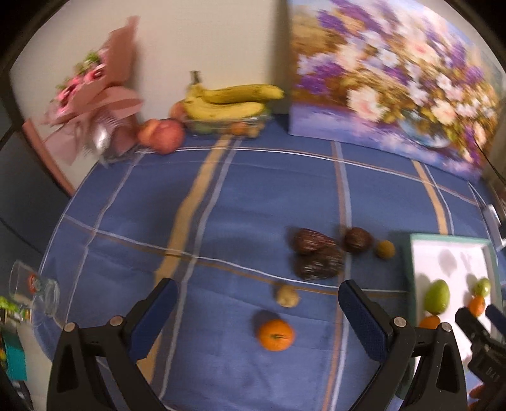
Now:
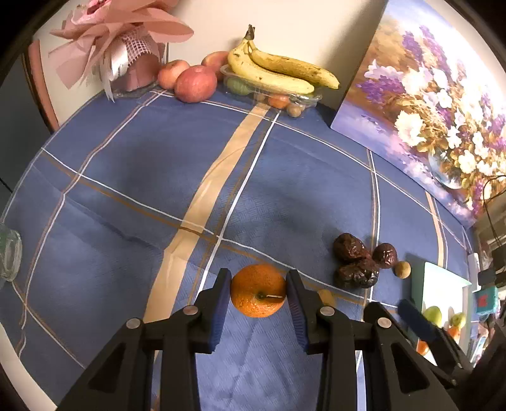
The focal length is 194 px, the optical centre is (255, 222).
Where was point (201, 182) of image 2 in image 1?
[176, 217]
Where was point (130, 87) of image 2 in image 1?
[119, 153]
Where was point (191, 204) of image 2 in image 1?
[171, 235]
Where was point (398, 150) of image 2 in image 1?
[364, 129]
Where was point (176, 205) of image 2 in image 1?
[161, 239]
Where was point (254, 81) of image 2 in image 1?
[209, 120]
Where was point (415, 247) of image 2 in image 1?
[401, 222]
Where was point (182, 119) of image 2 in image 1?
[161, 170]
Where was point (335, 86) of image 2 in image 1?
[280, 95]
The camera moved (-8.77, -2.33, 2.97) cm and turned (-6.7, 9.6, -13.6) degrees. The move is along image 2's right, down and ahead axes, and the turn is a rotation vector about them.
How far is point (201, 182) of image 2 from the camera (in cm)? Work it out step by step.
In image 1: (176, 217)
Lens distortion: too large to triangulate
Estimated depth ≈ 21.7 cm
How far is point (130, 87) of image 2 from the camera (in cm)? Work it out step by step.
In image 1: (119, 153)
Lens distortion: too large to triangulate
Estimated depth ≈ 25.5 cm
